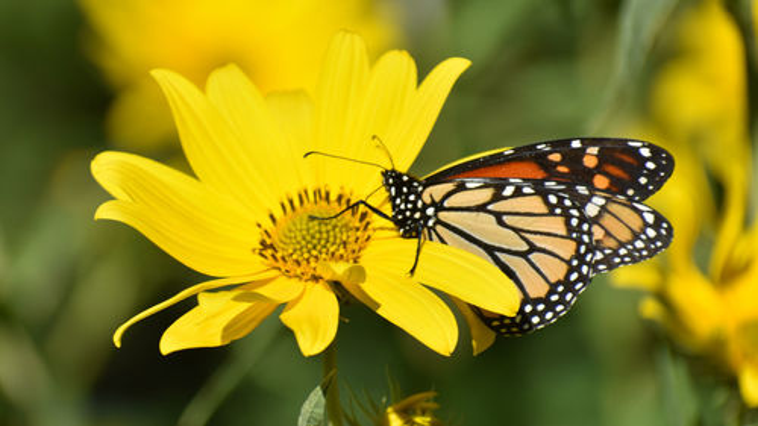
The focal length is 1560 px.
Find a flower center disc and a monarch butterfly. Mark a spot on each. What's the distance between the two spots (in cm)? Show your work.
Flower center disc: pixel (314, 234), depth ≈ 32.3 cm
Monarch butterfly: pixel (541, 217), depth ≈ 32.1 cm
Gap across the image ≈ 4.7 cm
Depth gap = 32.3 - 32.1 = 0.2 cm
Total distance = √(gap across the image² + depth gap²) = √(4.7² + 0.2²) = 4.7 cm
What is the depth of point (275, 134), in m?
0.321
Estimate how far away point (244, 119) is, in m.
0.320
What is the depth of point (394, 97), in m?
0.315
